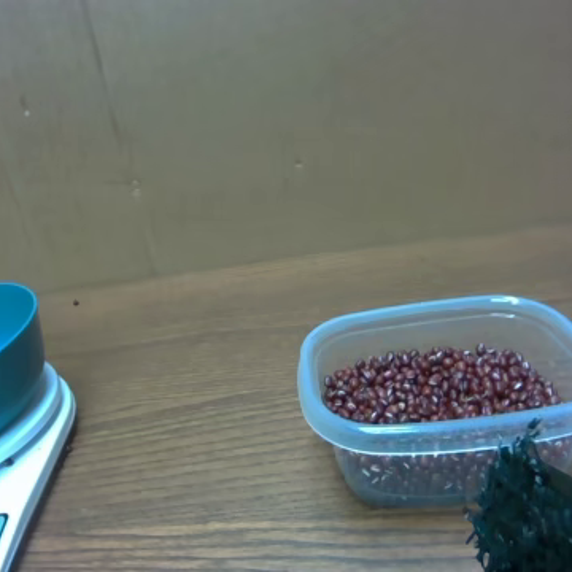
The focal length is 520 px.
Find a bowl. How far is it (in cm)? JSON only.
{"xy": [410, 463], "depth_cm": 25.4}
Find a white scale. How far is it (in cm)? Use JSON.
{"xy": [23, 450], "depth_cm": 35.4}
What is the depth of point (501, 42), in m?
0.511
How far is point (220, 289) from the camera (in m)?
0.583
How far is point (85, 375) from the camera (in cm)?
47.2
